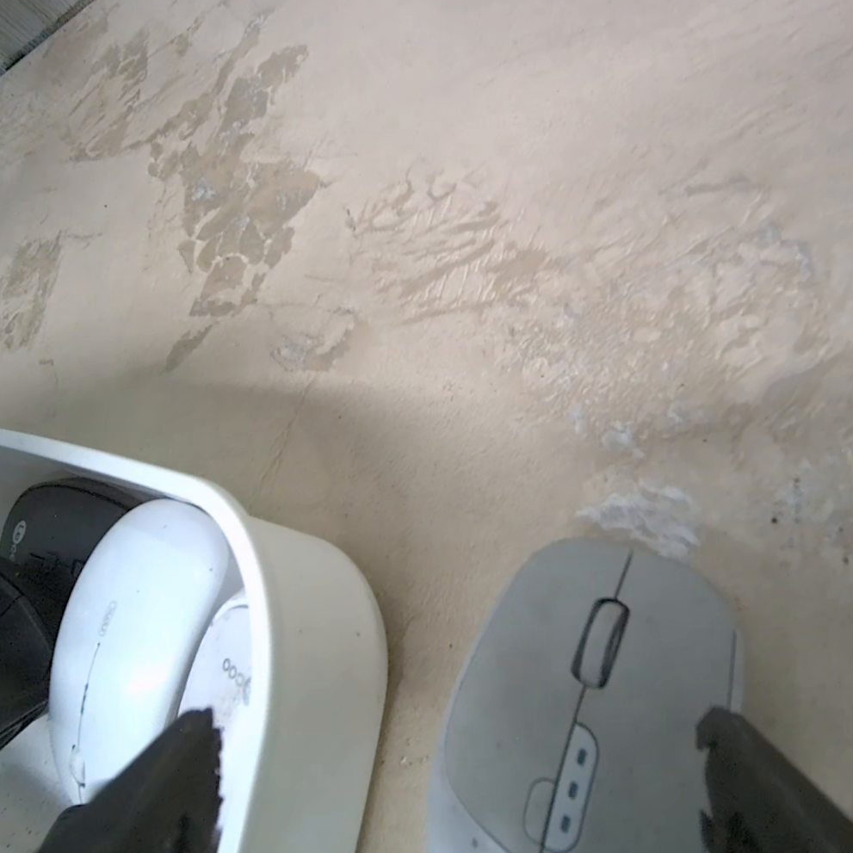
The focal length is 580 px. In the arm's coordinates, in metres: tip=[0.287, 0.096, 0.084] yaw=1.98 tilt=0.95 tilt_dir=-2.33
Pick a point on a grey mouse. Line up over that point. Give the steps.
Grey mouse: pixel (568, 800)
Going straight down, the gripper lands at: (541, 733)
Offset right in the picture ≈ 0.005 m
Offset up in the picture ≈ -0.011 m
Picture right, in the arm's axes = (cos(yaw), sin(yaw)) = (cos(1.98), sin(1.98)) = (-0.398, 0.917)
Picture up, in the arm's axes = (-sin(yaw), cos(yaw)) = (-0.917, -0.398)
Move = offset right * picture right + offset up * picture up = 0.005 * (-0.398, 0.917) + (-0.011) * (-0.917, -0.398) = (0.008, 0.009) m
Goal = tip + move = (0.287, 0.096) + (0.008, 0.009) = (0.295, 0.105) m
Length of the move = sqrt(0.008^2 + 0.009^2) = 0.012 m
Lined up already (within 0.02 m)? 0.012 < 0.02, so yes
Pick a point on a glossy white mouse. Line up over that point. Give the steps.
Glossy white mouse: pixel (155, 581)
Going straight down, the gripper lands at: (541, 733)
Offset right in the picture ≈ -0.142 m
Offset up in the picture ≈ 0.038 m
Picture right, in the arm's axes = (cos(yaw), sin(yaw)) = (cos(1.98), sin(1.98)) = (-0.398, 0.917)
Picture up, in the arm's axes = (-sin(yaw), cos(yaw)) = (-0.917, -0.398)
Move = offset right * picture right + offset up * picture up = -0.142 * (-0.398, 0.917) + 0.038 * (-0.917, -0.398) = (0.022, -0.145) m
Goal = tip + move = (0.287, 0.096) + (0.022, -0.145) = (0.309, -0.049) m
Length of the move = sqrt(0.022^2 + (-0.145)^2) = 0.147 m
Lined up already (within 0.02 m)? 0.147 >= 0.02, so no
